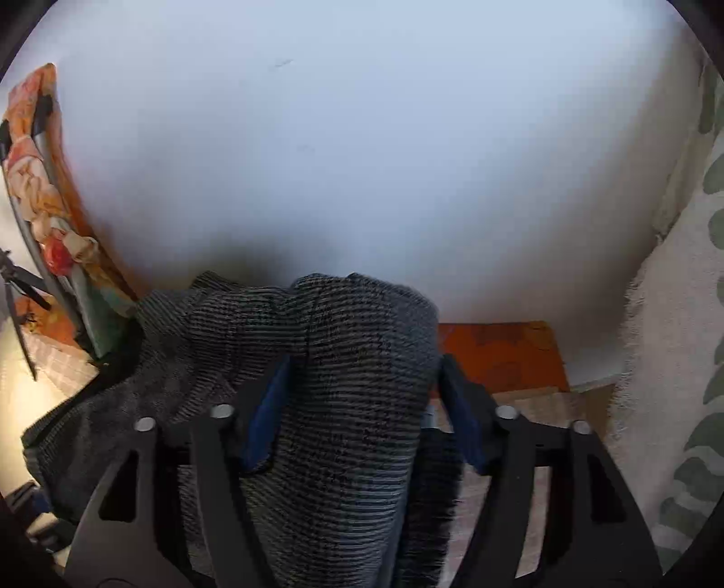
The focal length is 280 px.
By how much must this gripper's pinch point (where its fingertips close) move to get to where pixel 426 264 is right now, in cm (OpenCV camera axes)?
(4.3, -5.2, 6.1)

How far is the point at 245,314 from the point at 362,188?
89 mm

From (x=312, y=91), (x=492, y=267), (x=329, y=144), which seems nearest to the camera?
(x=312, y=91)

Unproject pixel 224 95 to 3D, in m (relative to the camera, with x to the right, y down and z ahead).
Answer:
(-0.066, -0.092, 0.099)

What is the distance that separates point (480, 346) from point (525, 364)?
0.181 feet

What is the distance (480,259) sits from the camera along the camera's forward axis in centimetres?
18.3

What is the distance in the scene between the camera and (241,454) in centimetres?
5.9

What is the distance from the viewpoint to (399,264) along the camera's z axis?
191 millimetres

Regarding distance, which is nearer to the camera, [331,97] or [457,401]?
[457,401]

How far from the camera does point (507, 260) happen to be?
0.183m

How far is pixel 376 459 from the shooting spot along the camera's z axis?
0.273 ft

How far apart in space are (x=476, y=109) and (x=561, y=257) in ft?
0.443

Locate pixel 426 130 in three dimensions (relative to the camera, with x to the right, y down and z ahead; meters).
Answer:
(0.031, -0.076, 0.118)

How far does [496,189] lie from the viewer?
14.0cm

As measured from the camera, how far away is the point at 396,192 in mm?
147

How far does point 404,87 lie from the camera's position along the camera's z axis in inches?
3.99

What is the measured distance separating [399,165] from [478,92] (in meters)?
0.057

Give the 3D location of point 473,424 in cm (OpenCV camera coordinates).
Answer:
(3.2, 3.9, 6.9)

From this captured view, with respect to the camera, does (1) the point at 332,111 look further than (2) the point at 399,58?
Yes

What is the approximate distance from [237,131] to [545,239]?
20.2 centimetres

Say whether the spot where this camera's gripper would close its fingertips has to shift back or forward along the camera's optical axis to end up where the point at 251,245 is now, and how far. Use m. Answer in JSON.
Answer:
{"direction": "forward", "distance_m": 0.053}

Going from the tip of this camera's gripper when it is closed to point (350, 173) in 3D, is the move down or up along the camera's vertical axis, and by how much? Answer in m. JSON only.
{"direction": "up", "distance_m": 0.096}

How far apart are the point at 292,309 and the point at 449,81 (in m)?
0.124

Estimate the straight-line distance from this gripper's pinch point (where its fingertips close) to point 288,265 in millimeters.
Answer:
103

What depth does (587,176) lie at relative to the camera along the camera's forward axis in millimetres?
122

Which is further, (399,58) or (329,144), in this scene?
(329,144)

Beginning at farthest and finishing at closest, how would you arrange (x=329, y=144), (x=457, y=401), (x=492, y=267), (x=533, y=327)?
(x=533, y=327)
(x=492, y=267)
(x=329, y=144)
(x=457, y=401)
